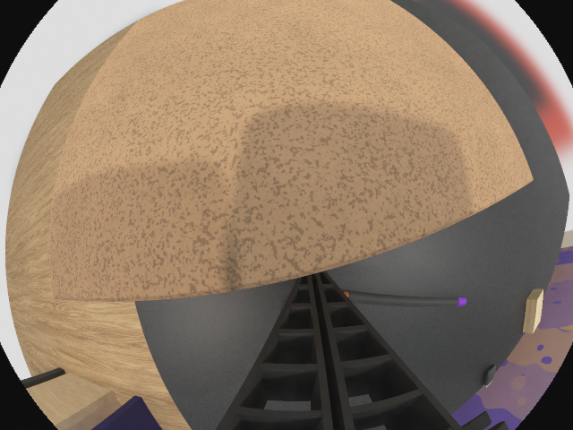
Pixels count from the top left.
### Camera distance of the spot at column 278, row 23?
0.044 meters.

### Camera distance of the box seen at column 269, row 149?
0.032 meters.

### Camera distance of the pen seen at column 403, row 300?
0.105 meters.

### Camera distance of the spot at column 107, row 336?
0.594 meters.

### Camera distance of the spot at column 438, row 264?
0.118 meters.

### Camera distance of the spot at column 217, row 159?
0.032 meters.

